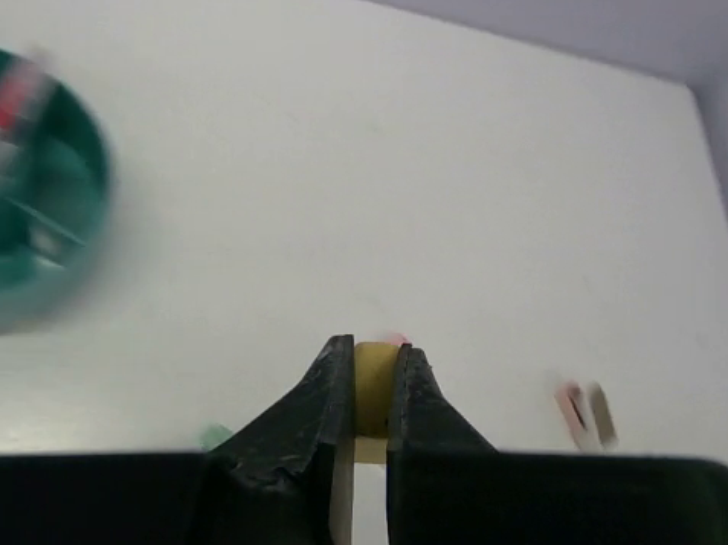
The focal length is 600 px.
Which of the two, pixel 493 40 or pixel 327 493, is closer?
pixel 327 493

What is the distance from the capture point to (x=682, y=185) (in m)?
0.75

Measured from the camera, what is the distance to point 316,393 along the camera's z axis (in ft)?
0.35

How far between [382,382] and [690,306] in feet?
2.23

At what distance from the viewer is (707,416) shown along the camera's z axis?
64.6 cm

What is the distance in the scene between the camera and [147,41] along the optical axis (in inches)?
19.42

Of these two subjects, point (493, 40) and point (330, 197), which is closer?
point (330, 197)

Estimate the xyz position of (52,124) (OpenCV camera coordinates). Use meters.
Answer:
(-0.181, -0.086, 0.362)

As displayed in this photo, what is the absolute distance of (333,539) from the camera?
74mm

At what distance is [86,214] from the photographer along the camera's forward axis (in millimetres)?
373

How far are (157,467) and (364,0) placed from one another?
0.64 meters

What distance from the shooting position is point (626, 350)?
0.62 metres

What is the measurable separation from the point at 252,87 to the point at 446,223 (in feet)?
0.69

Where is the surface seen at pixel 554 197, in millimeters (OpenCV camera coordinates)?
(207, -81, 641)

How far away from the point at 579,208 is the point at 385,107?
24.6 cm

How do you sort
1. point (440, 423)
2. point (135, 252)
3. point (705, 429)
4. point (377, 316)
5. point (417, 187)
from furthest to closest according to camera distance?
point (705, 429), point (417, 187), point (377, 316), point (135, 252), point (440, 423)

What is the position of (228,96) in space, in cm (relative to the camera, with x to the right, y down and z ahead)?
(-11.2, -14.6, 50.9)

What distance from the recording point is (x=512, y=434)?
52.8 centimetres

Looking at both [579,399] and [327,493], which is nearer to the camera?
[327,493]

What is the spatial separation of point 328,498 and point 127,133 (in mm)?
451

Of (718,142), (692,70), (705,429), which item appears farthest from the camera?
(718,142)

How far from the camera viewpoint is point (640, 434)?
594 millimetres

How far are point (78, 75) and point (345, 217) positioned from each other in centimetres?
22.9
